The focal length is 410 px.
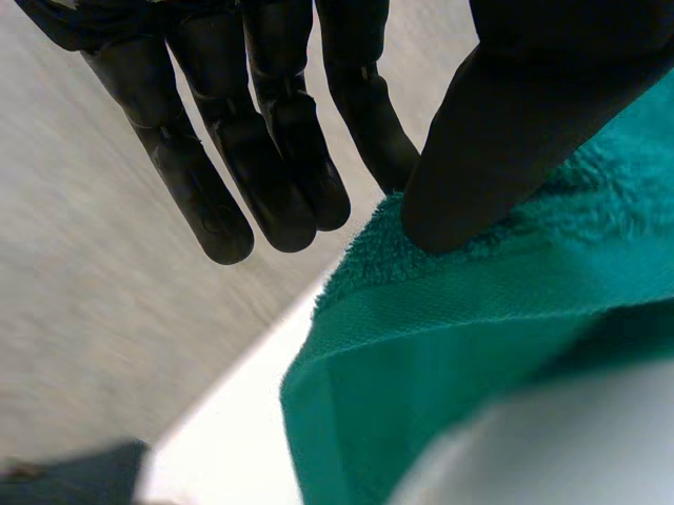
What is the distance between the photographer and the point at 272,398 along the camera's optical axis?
1.482 ft

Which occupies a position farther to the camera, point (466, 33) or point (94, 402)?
point (466, 33)

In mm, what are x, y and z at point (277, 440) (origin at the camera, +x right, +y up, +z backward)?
(-56, -170, -379)

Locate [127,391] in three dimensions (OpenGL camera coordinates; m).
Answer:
(-0.267, -0.173, -0.521)

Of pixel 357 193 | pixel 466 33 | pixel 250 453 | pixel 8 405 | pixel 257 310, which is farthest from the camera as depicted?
pixel 466 33

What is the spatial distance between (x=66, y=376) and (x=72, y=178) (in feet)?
0.781

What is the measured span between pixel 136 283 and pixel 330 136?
38.0cm

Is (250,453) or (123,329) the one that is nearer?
(250,453)

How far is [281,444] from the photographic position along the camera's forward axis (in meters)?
0.371

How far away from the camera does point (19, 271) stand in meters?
0.467

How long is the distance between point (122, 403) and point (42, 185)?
0.925 ft

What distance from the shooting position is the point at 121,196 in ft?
1.728

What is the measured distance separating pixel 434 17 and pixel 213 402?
32.55 inches

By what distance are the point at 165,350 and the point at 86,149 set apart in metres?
0.273

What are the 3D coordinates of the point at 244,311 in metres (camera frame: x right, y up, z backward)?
(-0.136, -0.082, -0.606)

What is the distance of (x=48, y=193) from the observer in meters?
0.486

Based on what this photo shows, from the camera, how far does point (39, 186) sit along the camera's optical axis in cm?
48.1

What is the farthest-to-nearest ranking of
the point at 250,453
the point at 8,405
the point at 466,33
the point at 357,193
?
the point at 466,33, the point at 357,193, the point at 8,405, the point at 250,453

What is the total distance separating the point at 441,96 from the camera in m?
0.842

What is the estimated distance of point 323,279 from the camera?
670 millimetres

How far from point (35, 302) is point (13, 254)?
6.0 cm

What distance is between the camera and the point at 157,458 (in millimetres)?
509

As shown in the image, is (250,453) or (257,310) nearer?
(250,453)
